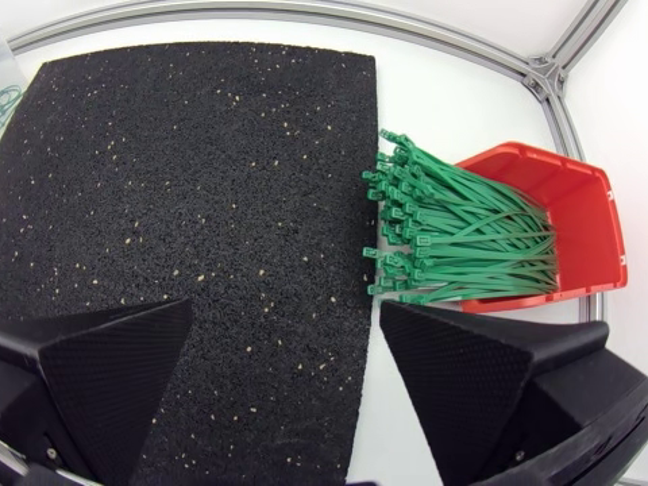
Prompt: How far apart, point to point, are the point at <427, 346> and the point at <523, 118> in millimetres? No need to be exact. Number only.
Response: 521

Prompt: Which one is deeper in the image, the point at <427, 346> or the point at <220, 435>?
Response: point at <220, 435>

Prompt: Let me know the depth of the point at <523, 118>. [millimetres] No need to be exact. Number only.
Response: 415

